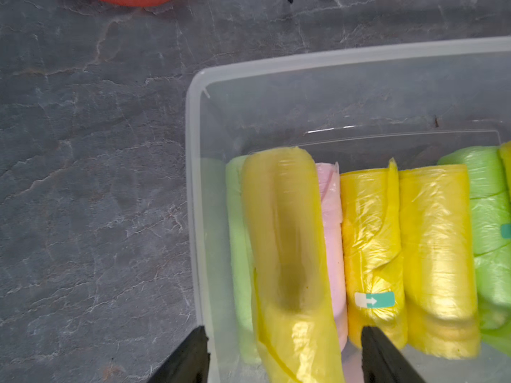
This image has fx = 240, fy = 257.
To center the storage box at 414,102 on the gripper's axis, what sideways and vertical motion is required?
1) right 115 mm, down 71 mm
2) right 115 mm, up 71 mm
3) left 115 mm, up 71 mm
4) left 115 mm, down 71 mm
2

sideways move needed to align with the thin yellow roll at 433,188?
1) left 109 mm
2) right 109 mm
2

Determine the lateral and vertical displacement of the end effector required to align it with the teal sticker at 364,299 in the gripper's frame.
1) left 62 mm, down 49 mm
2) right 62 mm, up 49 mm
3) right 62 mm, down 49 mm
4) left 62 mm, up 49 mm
3

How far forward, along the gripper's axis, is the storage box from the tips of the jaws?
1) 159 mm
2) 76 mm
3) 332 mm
1

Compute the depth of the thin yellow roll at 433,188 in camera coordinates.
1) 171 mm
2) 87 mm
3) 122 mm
1

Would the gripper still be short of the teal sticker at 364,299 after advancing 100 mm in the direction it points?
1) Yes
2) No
2

